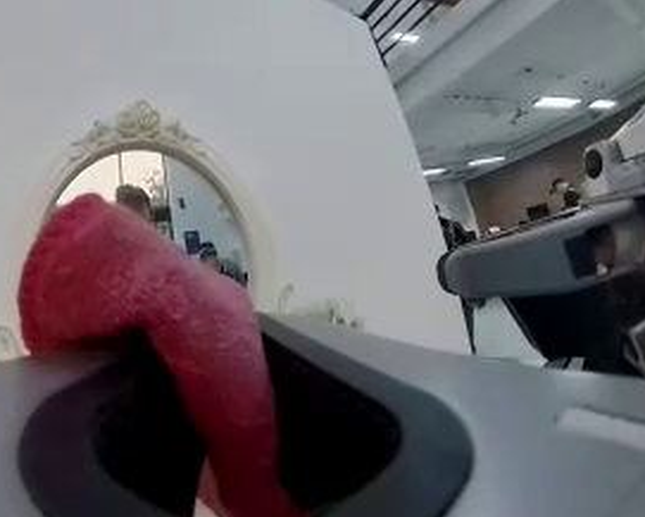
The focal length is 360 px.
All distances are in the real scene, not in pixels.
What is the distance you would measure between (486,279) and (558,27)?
3.83m

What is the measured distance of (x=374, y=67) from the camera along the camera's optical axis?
4.245 feet

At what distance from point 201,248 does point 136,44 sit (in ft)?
1.95

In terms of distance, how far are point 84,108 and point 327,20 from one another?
3.251 feet

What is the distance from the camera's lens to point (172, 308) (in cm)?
7.1

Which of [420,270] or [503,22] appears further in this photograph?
[503,22]

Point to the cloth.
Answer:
[215, 358]

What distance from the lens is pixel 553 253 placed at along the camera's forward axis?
179 mm

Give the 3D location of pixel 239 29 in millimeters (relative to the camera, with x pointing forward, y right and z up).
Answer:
(952, -243, 713)

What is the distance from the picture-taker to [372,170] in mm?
1165

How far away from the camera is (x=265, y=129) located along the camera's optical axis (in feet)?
3.12

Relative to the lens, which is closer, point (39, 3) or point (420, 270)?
point (39, 3)

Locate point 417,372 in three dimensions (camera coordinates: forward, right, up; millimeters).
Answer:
(79, 20, -24)

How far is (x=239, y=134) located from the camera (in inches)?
35.45

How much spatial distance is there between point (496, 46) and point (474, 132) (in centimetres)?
294.6

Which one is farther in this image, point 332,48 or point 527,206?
point 527,206

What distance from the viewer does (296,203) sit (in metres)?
0.97

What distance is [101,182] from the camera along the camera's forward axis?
0.71 meters
